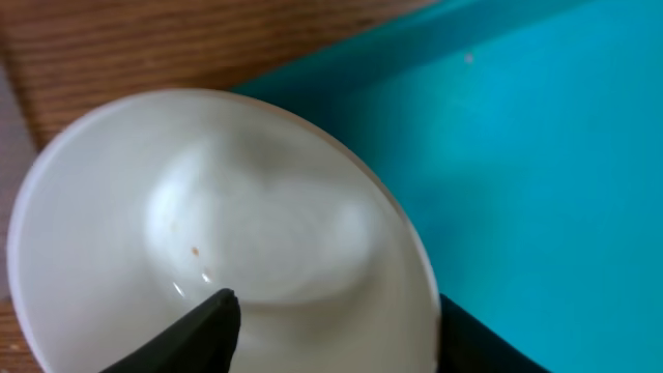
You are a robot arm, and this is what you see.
the depth at the tray itself @ <491, 97>?
=> roughly 110 mm
Find the left/right offset of the tray itself @ <491, 97> relative to the tips of the gripper.
=> right 53 mm
Seen from my wrist camera, is the tray itself @ <491, 97> above or below my line, and how far?
=> up 50 mm
